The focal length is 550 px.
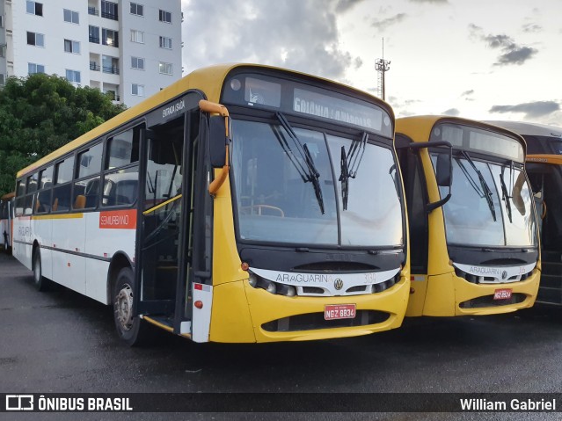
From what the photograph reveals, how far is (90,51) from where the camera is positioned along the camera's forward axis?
48.4 metres

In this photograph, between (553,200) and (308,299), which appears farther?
(553,200)

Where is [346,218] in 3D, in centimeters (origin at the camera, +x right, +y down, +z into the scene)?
(65, 8, 553)

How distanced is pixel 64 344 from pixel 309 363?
3166mm

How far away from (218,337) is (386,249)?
2.03m

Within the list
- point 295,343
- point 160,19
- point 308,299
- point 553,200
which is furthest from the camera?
point 160,19

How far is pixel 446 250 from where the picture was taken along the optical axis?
6654mm

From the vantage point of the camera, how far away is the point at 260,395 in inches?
196

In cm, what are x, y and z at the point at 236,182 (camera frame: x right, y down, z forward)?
(-41, -26, 502)

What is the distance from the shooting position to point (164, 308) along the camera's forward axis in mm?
6077

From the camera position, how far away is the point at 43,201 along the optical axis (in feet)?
38.6

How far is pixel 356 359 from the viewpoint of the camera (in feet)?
20.8

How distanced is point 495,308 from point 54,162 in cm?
866

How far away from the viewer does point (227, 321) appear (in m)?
4.81

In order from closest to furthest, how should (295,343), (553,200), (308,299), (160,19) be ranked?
(308,299)
(295,343)
(553,200)
(160,19)

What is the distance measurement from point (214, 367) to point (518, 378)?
315 centimetres

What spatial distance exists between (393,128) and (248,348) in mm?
3119

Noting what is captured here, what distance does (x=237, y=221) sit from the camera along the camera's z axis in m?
4.93

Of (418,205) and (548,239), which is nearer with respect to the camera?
(418,205)

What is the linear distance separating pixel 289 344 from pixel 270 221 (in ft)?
7.70

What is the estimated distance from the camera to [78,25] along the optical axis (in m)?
46.9

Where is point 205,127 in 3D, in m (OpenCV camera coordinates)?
(-0.70, -0.76, 5.11)

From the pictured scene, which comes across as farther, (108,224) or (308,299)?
(108,224)
